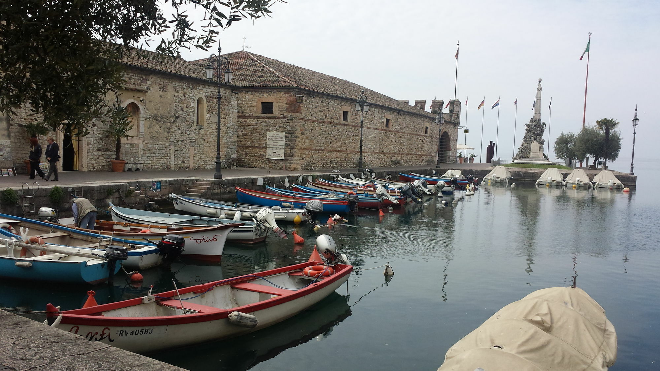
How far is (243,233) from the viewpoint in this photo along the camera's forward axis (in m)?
13.3

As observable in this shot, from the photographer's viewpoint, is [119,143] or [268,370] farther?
[119,143]

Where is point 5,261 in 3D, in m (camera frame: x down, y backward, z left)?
(1.36, -8.48, 5.83)

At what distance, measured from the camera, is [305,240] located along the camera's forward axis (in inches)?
567

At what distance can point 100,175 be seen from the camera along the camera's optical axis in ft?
59.9

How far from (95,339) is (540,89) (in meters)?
47.2

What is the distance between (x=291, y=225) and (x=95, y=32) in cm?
1170

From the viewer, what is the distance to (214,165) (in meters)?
26.7

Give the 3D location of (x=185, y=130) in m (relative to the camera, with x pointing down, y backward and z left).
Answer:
(-2.78, -23.98, 7.34)

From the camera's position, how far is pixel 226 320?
264 inches

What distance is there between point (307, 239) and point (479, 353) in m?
10.1

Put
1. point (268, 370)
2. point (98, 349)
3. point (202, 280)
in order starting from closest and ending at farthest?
point (98, 349)
point (268, 370)
point (202, 280)

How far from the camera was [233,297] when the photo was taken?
7.80m

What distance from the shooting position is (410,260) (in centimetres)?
1254

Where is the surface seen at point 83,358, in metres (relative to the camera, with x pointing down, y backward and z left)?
(1.24, -3.38, 1.76)

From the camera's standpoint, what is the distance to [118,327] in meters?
5.75

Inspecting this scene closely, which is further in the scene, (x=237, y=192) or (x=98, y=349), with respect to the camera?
(x=237, y=192)

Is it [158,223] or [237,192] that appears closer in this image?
[158,223]

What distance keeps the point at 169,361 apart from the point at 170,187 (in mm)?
12204

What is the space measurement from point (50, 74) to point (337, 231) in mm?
11833

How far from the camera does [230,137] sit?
27641mm

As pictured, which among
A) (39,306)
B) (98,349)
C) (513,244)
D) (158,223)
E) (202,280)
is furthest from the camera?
(513,244)

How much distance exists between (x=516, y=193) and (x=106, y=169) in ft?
85.0
